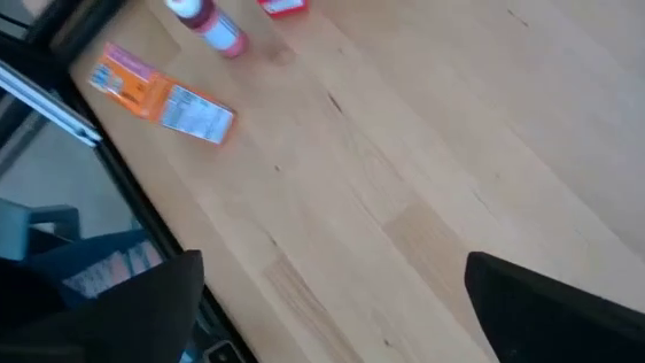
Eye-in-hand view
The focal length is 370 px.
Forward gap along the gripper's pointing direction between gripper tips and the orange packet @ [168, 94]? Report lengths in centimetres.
21.8
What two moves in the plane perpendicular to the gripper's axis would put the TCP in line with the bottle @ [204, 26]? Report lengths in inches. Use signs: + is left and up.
(4.1, 3.5)
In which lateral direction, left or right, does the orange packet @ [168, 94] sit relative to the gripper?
left
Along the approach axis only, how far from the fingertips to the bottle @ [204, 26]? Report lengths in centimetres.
28.8
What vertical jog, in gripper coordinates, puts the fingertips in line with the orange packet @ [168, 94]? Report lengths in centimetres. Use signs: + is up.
3.3
